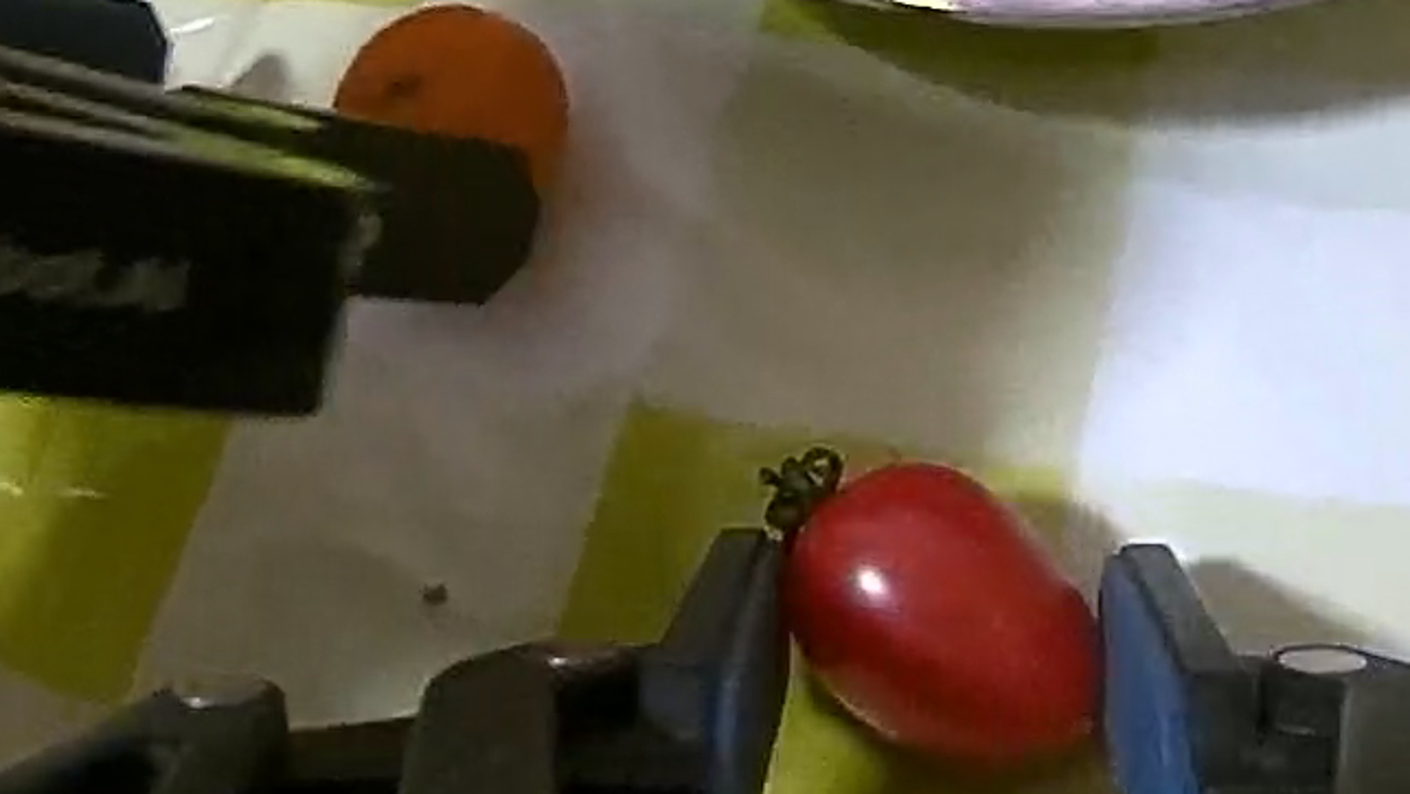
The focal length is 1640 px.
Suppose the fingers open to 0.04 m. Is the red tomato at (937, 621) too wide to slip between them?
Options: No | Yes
No

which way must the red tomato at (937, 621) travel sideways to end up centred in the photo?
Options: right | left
left

